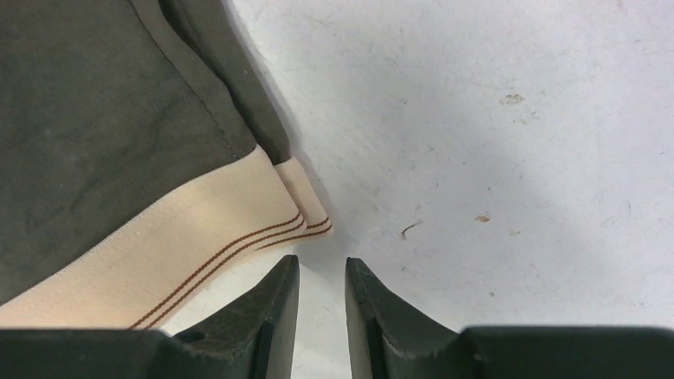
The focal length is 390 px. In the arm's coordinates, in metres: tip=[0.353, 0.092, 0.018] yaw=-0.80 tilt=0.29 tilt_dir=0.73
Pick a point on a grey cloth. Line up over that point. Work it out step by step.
Grey cloth: pixel (97, 118)
Spot straight below the gripper: (320, 251)
Offset right in the image ≈ -0.067 m
Offset up in the image ≈ 0.057 m
Image right, in the arm's axes = (cos(yaw), sin(yaw)) = (cos(-0.80), sin(-0.80)) = (0.697, -0.717)
Image up, in the arm's axes = (-sin(yaw), cos(yaw)) = (0.717, 0.697)
Move = offset right × image right + offset up × image up = -0.067 × (0.697, -0.717) + 0.057 × (0.717, 0.697) = (-0.006, 0.088) m
Goal = tip + move = (0.353, 0.092) + (-0.006, 0.088) = (0.347, 0.180) m
Length of the move = √((-0.006)² + 0.088²) = 0.088 m
Lined up before the move (within 0.02 m)? 0.088 ≥ 0.02, so no
